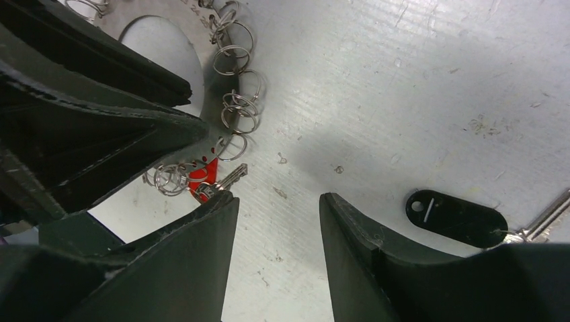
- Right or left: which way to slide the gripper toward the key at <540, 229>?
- right
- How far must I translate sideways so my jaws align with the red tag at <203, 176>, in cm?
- left by 5.7 cm
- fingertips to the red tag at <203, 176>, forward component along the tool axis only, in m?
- 0.050 m
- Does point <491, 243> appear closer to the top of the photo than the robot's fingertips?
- no
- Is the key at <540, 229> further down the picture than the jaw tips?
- yes
